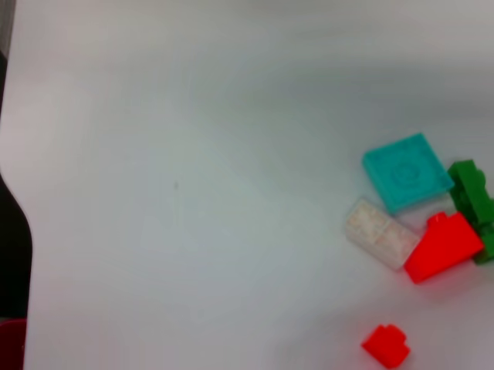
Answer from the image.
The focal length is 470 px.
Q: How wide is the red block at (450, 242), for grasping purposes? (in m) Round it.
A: 0.02 m
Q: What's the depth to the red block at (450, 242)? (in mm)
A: 207 mm
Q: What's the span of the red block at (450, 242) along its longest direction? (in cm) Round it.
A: 3 cm
